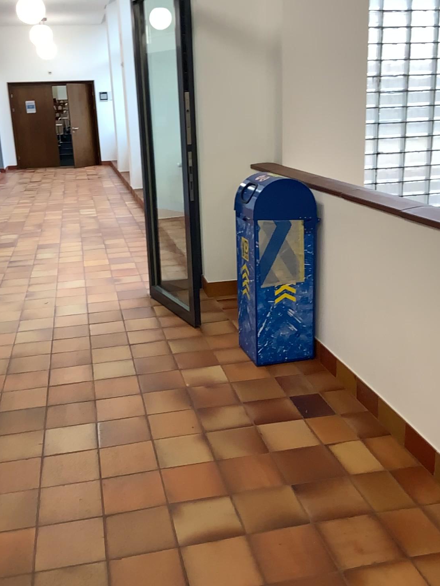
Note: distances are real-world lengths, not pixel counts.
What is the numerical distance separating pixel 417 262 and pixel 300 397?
108 cm

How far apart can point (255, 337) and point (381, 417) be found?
0.92 meters

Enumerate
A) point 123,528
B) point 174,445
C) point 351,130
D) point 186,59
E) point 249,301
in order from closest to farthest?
point 123,528, point 174,445, point 249,301, point 186,59, point 351,130

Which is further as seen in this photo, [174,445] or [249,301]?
[249,301]

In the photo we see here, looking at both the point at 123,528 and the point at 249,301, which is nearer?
the point at 123,528

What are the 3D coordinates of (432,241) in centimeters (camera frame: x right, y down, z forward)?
(82, -20, 246)

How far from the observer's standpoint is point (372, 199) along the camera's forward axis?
2.98m

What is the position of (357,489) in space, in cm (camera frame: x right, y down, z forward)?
(54, 78, 254)

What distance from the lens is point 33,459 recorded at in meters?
2.83

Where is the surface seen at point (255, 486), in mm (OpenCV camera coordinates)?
(142, 783, 2589)

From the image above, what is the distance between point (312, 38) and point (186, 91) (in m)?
1.19

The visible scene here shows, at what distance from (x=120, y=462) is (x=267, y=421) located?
75cm

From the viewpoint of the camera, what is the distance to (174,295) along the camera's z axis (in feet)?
16.2

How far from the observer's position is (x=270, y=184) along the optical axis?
3.54 meters

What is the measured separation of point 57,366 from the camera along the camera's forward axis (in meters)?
3.83

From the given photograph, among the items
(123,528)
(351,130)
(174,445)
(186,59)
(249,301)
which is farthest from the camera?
(351,130)

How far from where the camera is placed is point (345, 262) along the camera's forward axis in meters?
3.28

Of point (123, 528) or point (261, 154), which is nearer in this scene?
point (123, 528)

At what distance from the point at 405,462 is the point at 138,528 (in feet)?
3.72

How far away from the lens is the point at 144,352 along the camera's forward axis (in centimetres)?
402

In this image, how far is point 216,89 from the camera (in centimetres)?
470

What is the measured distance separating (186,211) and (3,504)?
91.2 inches

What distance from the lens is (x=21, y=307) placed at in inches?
194
